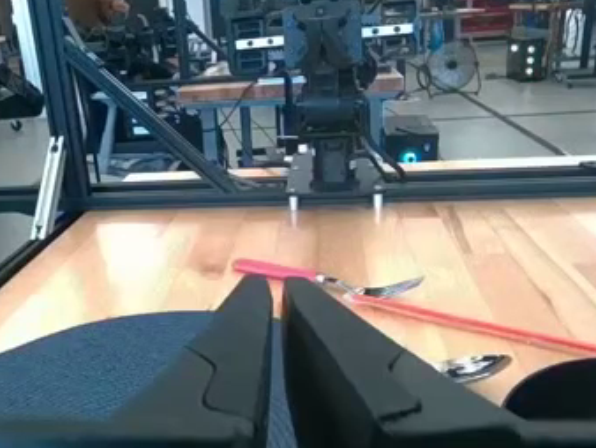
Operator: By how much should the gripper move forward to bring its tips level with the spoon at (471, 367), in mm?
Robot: 264mm
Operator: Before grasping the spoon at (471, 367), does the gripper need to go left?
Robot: No
